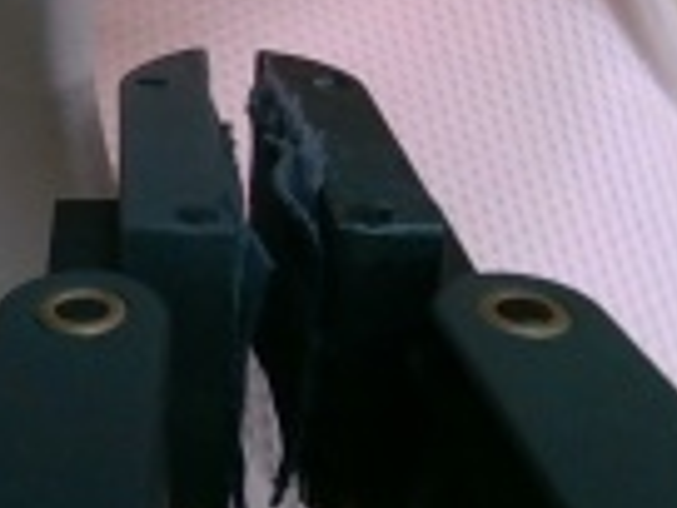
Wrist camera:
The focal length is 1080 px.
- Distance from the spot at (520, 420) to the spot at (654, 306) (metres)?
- It's about 0.102 metres.
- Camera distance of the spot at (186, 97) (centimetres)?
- Looks like 9.9 centimetres.
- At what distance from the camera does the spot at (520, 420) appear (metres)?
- Estimated at 0.068 metres.
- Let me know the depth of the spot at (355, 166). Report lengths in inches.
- 3.5 inches, roughly.
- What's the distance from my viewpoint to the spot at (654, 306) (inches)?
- 6.5 inches from the camera.
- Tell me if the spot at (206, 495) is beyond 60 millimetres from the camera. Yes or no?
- yes
